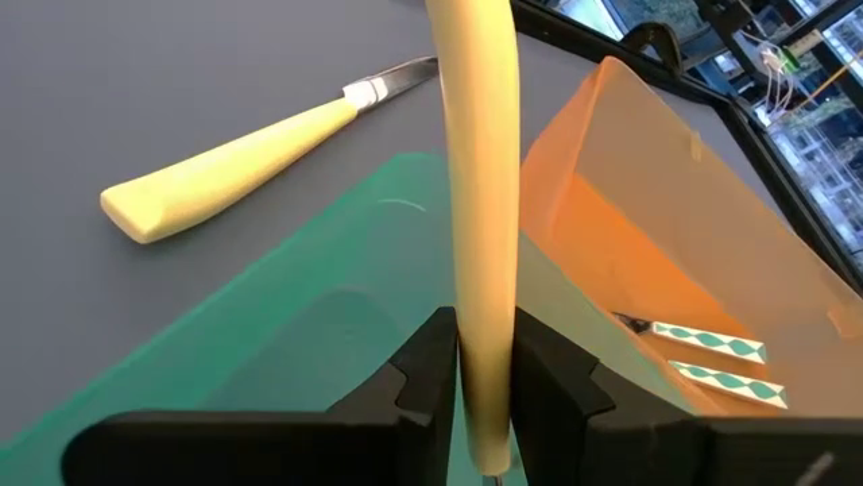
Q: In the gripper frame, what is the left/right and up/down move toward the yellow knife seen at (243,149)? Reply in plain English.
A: 8.2 cm to the left and 3.5 cm up should do it.
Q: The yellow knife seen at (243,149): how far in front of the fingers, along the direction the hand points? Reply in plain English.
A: About 6.8 cm, forward only.
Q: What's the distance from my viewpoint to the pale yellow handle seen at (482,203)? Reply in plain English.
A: Roughly 8.2 cm from the viewpoint.
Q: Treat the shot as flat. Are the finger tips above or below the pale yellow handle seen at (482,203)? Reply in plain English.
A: The finger tips appear below the pale yellow handle seen at (482,203) in the shot.
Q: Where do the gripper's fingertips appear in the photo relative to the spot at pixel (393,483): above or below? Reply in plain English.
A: In the photo, the gripper's fingertips are above the spot at pixel (393,483).
